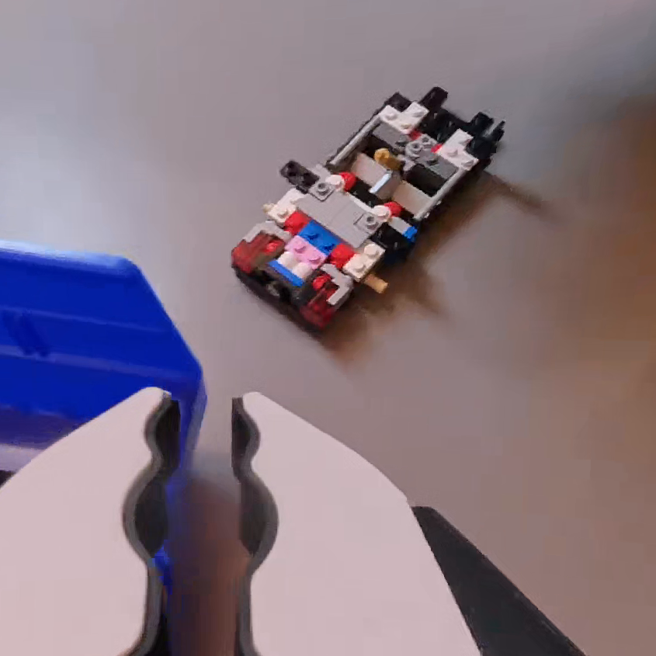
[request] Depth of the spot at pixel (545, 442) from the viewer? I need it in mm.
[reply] 258 millimetres
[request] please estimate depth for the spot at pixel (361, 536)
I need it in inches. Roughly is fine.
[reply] 3 inches
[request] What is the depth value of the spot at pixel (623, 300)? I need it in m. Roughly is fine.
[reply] 0.29 metres
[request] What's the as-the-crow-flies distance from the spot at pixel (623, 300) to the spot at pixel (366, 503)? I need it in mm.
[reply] 227 millimetres
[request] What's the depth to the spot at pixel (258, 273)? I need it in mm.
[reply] 267 millimetres
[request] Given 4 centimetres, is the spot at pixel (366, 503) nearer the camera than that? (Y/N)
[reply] N
